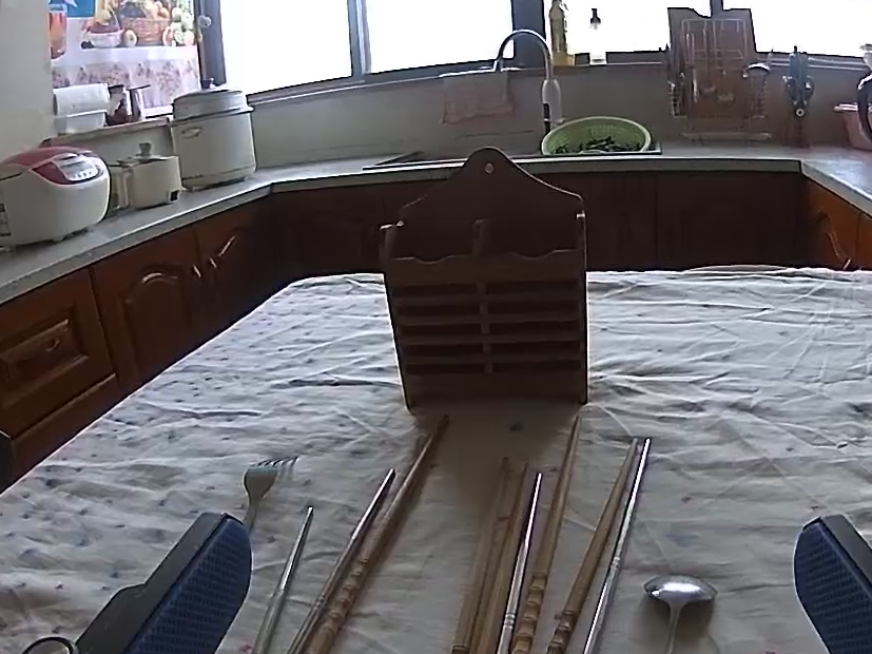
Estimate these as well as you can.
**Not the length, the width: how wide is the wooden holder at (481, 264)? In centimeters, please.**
About 14.4 cm

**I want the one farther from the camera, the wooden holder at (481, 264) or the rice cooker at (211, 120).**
The rice cooker

